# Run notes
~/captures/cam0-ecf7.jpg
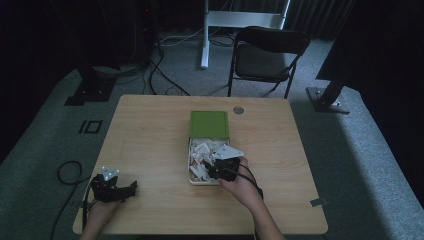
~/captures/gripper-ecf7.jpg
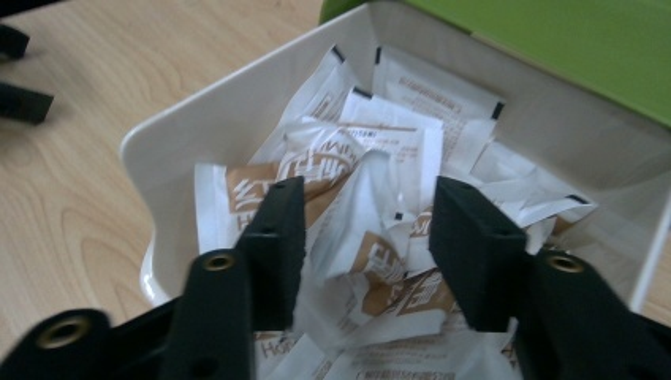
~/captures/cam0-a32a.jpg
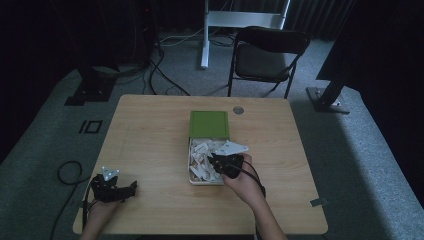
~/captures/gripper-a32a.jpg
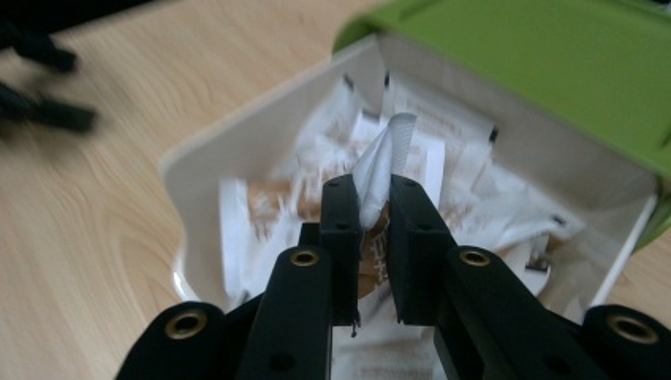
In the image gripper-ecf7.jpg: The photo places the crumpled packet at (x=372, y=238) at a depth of 9.9 cm.
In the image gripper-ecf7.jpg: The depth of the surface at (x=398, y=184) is 16.2 cm.
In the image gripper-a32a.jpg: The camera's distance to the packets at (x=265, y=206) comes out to 15.5 cm.
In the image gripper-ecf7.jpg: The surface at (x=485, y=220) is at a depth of 7.3 cm.
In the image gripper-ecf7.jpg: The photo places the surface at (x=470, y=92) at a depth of 15.5 cm.
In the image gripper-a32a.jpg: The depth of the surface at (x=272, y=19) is 40.3 cm.
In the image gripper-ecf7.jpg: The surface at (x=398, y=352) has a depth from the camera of 10.7 cm.
